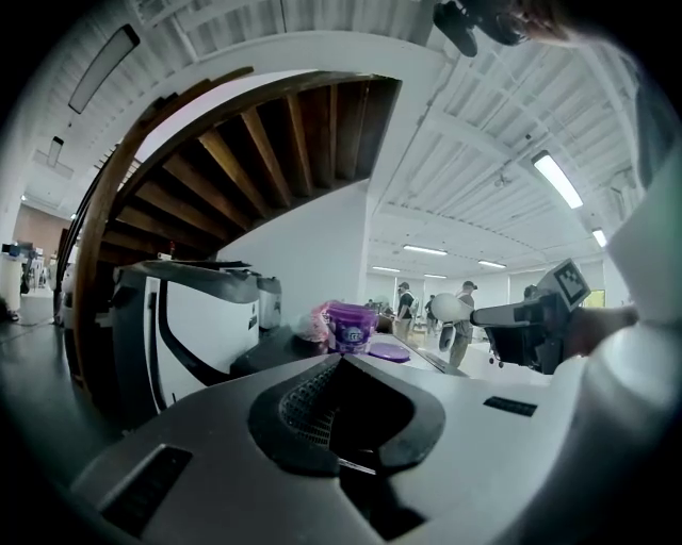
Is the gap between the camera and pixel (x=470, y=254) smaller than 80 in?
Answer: No.
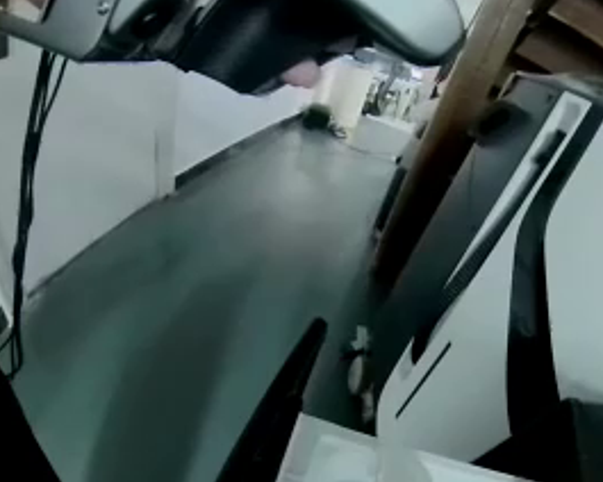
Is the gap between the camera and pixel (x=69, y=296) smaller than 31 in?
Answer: No.
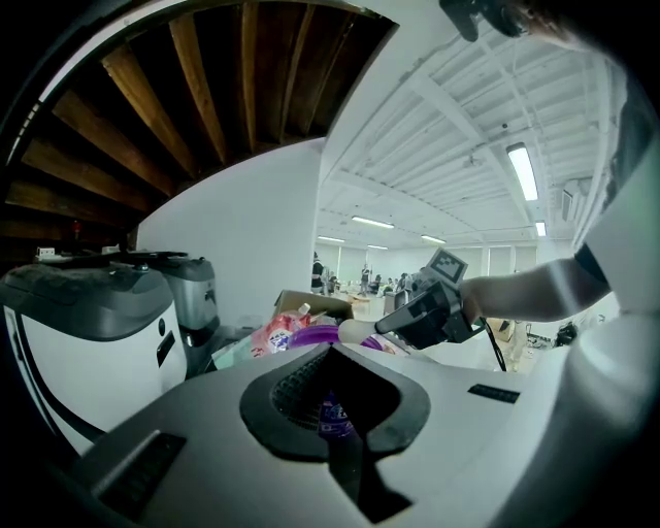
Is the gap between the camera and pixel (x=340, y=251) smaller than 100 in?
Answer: No.
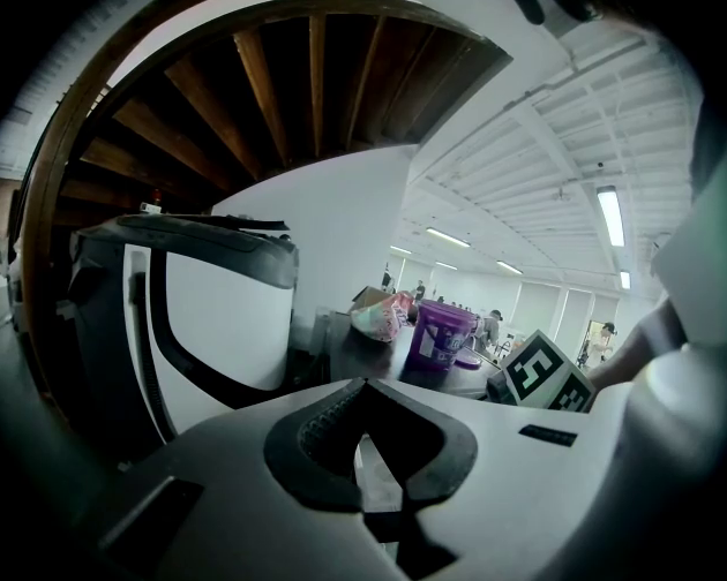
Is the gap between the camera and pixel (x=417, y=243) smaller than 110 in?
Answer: No.
